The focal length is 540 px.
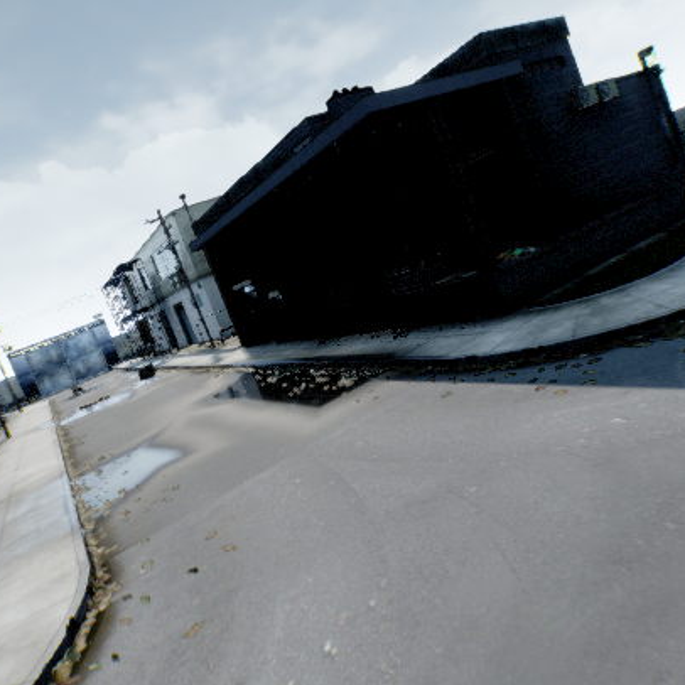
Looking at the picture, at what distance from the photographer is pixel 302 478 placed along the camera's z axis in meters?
8.64

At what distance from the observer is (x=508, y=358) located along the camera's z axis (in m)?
10.5

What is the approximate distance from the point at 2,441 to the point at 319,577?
98.6ft

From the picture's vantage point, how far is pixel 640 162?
60.0ft

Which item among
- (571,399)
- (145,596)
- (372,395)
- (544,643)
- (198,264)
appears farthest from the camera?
(198,264)

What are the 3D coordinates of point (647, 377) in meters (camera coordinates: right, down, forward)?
(4.08, 0.44, 7.72)

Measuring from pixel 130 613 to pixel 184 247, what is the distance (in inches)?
1337

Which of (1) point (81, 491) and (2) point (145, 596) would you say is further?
(1) point (81, 491)

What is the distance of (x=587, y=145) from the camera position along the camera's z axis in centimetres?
1700

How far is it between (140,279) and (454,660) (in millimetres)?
50490

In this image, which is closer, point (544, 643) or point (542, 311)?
point (544, 643)

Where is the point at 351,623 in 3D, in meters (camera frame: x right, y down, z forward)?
(0.06, 2.48, 4.98)

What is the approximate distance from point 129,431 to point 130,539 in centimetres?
1052

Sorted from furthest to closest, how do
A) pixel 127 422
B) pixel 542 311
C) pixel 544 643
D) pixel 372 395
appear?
pixel 127 422 → pixel 542 311 → pixel 372 395 → pixel 544 643

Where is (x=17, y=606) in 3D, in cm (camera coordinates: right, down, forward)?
(-448, 361, 731)

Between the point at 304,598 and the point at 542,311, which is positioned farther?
the point at 542,311

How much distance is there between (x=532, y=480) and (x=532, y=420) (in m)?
1.60

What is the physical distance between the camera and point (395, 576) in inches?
213

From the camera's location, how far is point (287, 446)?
10.5 metres

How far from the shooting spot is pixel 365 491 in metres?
7.40

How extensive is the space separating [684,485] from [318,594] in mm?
3561

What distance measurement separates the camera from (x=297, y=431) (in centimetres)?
1119

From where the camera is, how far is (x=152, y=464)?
42.2 feet
